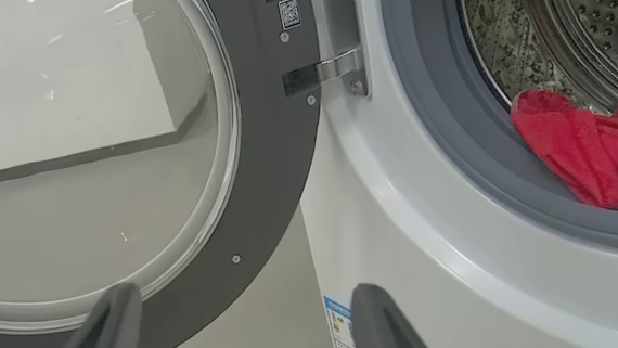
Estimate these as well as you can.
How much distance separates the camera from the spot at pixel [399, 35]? 42.6 centimetres
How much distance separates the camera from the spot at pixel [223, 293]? 44.6 centimetres
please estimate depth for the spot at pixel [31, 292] 36.0 centimetres
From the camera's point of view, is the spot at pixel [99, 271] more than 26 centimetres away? Yes
